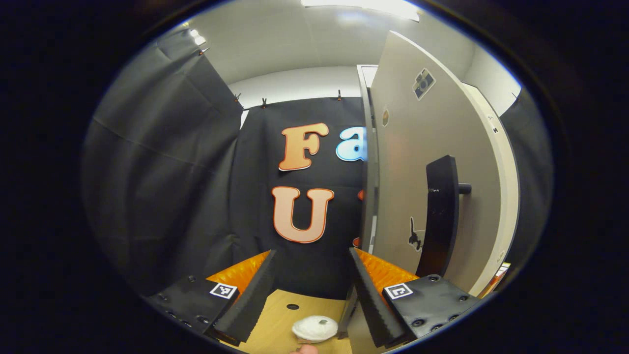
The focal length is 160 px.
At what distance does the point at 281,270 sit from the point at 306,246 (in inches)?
9.92

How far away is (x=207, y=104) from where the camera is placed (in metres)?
0.540

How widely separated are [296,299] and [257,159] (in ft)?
3.048

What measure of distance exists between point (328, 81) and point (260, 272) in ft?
5.781

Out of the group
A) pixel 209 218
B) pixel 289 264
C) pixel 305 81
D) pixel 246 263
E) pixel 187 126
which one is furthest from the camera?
pixel 305 81

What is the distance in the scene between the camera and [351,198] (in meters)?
0.724

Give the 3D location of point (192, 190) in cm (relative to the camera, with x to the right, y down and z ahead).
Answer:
(-49.9, 4.6, 50.9)

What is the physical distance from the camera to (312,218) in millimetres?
746

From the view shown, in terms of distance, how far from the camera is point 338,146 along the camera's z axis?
79.6 centimetres

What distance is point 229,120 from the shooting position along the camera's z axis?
759mm

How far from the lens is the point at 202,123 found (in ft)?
1.764

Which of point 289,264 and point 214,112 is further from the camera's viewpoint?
point 289,264

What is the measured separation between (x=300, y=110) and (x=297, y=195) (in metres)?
0.613

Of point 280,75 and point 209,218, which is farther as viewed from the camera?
point 280,75

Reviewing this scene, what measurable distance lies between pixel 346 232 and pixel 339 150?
0.467 metres

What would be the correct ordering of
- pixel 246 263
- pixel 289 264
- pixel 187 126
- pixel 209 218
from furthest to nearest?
pixel 289 264
pixel 209 218
pixel 187 126
pixel 246 263

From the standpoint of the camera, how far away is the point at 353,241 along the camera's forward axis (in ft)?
2.249

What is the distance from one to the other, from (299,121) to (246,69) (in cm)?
159.7

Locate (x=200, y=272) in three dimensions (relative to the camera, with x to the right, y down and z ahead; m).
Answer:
(-0.502, 0.464, 0.442)

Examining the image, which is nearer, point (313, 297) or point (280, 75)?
point (313, 297)

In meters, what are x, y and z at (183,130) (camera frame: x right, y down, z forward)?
(-0.513, -0.222, 0.430)

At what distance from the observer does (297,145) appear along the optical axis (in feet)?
2.785

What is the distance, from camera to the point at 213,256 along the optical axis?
553mm
